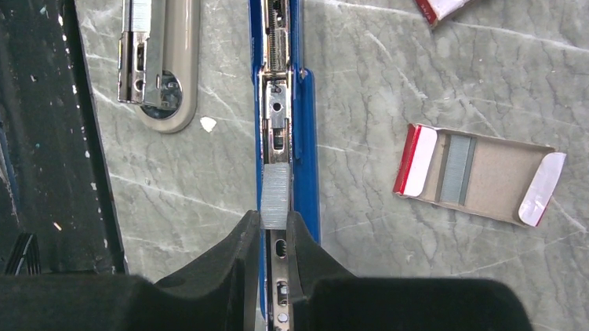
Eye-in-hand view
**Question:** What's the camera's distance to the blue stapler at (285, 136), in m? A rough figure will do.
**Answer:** It's 0.17 metres away.

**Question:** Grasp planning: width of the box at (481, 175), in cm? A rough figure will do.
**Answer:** My estimate is 4 centimetres.

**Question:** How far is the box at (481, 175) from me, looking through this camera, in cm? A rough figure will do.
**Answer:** I'd say 18 centimetres.

